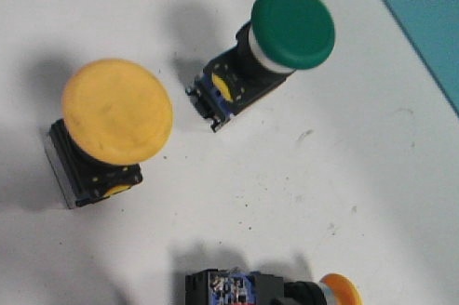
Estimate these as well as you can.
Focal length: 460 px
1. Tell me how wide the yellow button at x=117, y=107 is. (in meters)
Just about 0.037 m.
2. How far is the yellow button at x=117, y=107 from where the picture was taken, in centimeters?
Depth: 15.3 cm.
